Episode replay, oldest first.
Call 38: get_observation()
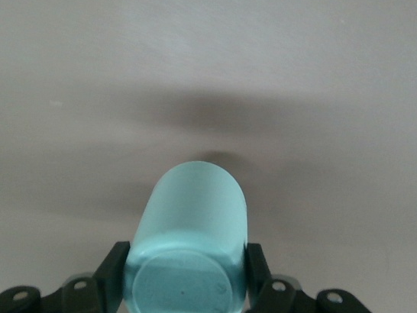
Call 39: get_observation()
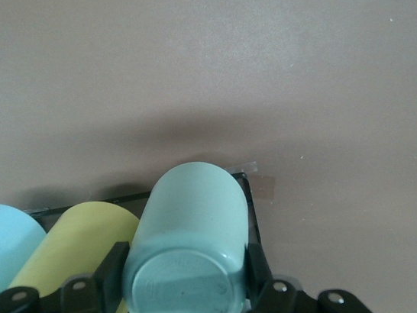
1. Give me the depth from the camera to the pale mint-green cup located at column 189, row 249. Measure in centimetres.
12.6 centimeters
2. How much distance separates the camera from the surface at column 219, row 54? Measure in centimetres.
25.4 centimeters
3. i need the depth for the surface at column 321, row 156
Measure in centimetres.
27.3 centimeters
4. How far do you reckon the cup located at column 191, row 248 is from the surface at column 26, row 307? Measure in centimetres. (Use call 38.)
6.2 centimeters
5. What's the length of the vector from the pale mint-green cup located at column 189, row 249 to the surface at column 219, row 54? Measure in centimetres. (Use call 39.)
18.1 centimeters
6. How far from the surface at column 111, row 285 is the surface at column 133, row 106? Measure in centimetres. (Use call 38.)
17.0 centimeters
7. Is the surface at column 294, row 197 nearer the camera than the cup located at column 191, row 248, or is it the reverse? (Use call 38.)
The cup located at column 191, row 248
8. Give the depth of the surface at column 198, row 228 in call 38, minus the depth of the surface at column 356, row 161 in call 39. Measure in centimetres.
-14.1 centimeters
